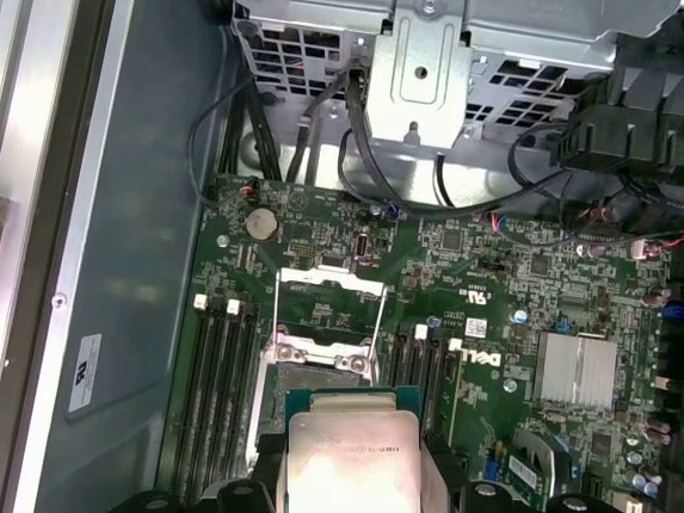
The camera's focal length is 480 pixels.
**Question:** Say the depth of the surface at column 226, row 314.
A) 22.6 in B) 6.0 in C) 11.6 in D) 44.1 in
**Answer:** C

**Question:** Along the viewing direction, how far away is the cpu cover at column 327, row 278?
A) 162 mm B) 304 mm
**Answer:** B

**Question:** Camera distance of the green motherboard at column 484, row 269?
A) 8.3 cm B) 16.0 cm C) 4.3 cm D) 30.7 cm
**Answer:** D

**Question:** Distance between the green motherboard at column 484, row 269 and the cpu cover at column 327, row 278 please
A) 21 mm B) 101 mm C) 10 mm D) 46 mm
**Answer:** B

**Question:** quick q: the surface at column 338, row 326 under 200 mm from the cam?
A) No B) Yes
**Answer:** A

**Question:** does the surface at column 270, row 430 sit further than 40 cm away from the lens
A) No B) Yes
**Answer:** A

